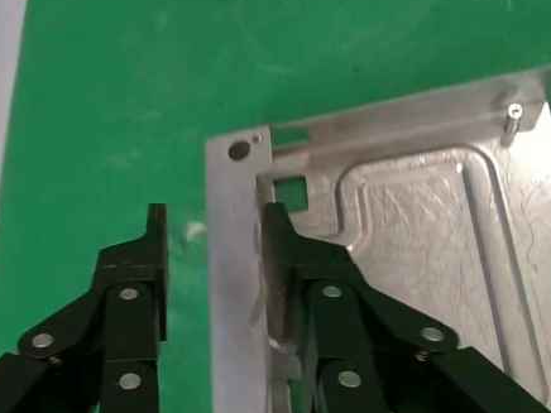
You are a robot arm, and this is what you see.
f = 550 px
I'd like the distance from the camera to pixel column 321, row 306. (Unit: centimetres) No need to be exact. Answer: The depth is 12 centimetres.
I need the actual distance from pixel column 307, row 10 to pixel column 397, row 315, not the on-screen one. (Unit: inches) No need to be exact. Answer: Roughly 6 inches in a straight line.
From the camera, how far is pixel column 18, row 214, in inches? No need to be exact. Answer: Its depth is about 10 inches.
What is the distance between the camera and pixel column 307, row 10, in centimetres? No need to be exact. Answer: It's roughly 24 centimetres from the lens.
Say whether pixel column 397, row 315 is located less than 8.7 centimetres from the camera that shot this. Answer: no
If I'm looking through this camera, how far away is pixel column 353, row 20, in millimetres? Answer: Its depth is about 232 millimetres.
